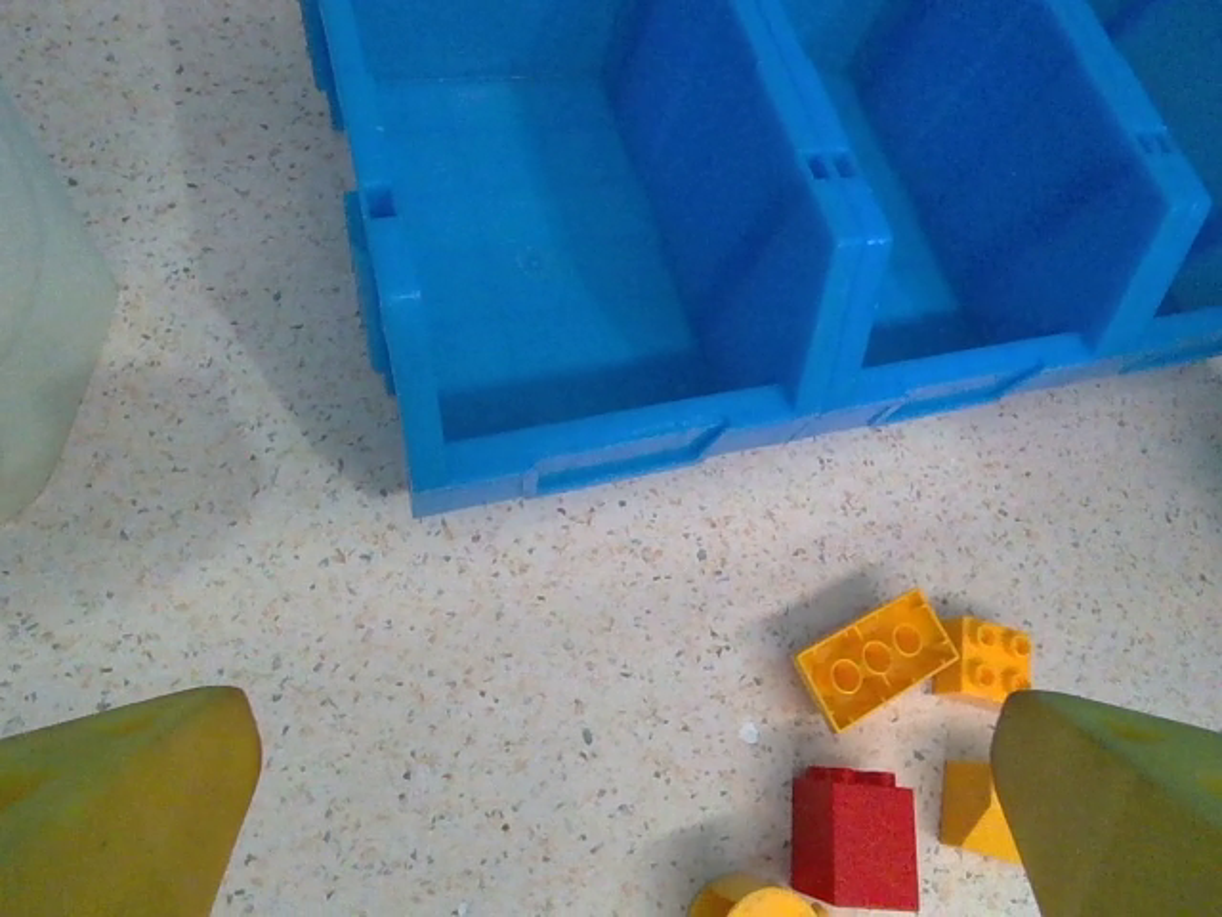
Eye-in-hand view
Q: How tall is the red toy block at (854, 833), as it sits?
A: 3.2 cm
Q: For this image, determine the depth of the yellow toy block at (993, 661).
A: 29.9 cm
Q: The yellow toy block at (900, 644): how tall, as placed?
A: 2.2 cm
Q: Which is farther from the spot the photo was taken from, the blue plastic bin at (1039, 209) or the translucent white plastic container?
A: the blue plastic bin
